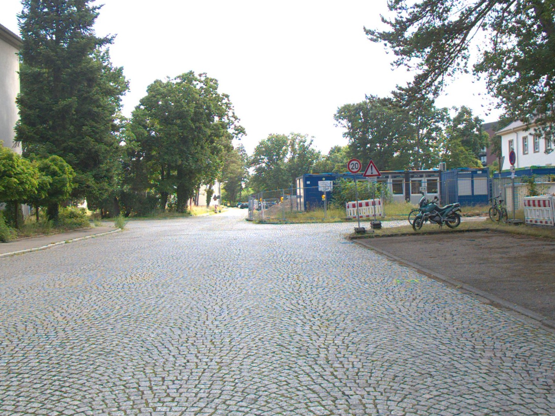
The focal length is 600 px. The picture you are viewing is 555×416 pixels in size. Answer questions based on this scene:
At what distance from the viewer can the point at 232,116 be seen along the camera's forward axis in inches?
3079

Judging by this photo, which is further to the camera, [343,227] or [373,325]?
[343,227]

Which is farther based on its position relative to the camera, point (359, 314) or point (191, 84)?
point (191, 84)

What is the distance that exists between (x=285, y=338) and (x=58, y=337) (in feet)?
8.35

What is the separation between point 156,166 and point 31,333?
70.1m

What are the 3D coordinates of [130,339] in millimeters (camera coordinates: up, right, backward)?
(-1386, -1624, -6579)

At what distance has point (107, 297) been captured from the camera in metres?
9.75

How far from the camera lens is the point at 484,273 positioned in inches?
477

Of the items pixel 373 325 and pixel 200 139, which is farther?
pixel 200 139

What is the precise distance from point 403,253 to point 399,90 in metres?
12.8

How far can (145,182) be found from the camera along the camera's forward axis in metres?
71.3

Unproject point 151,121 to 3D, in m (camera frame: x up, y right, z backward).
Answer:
(9.75, -14.86, -69.86)

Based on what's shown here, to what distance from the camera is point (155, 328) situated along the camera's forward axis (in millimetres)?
7191

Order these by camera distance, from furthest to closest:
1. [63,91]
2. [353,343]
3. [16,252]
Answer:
[63,91] → [16,252] → [353,343]

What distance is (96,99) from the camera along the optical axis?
116 ft

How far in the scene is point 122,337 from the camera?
6.76m

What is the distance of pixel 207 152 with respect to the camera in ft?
241

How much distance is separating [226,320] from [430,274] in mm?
6370

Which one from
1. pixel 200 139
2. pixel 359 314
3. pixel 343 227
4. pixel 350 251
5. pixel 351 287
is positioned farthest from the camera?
pixel 200 139

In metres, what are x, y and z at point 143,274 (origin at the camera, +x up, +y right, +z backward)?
(-1.34, -2.83, -12.54)

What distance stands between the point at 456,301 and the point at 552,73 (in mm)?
14575

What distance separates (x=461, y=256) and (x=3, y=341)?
38.0 ft

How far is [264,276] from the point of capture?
12066 mm
